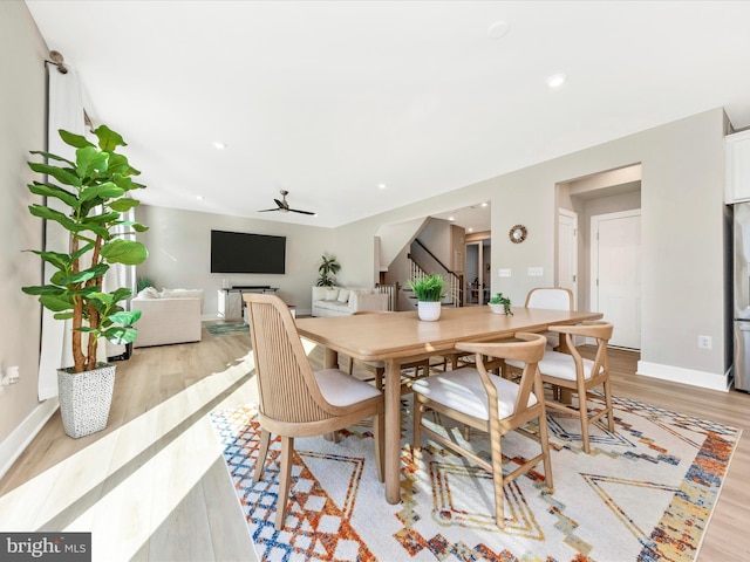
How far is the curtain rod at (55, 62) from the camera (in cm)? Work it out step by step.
Edge pixels: (48, 55), (68, 69)
Real span ≈ 17.5 cm
Apparent span = √((68 − 48)² + (69 − 55)²) = 24 px
Focal length ≈ 290 px
Depth = focal length × real span ÷ apparent span = 290 × 17.5 ÷ 24 = 211.5 cm
